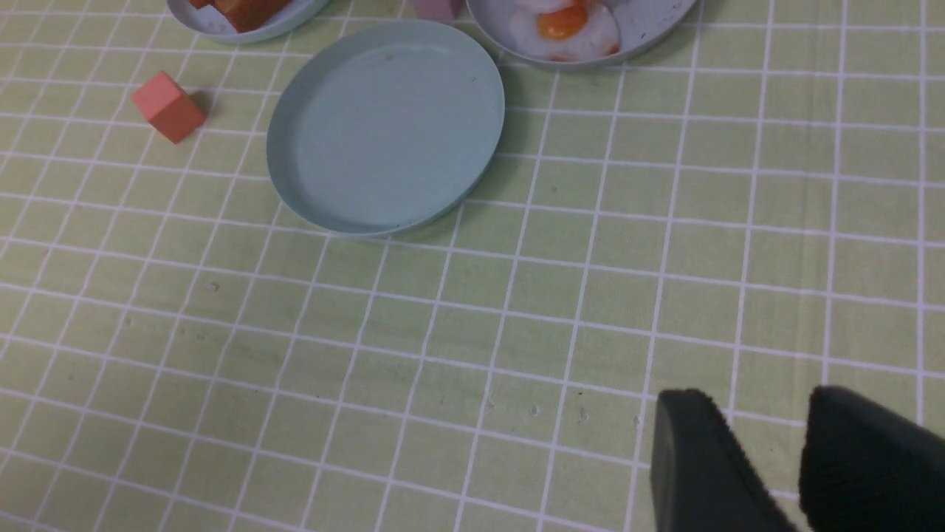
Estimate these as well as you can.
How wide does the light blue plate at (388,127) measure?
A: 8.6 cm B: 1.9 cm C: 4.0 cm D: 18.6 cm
D
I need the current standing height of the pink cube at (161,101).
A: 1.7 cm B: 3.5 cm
B
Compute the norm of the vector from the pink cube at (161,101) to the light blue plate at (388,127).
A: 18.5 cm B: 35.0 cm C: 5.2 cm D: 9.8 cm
A
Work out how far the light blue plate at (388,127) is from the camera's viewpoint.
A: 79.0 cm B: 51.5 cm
B
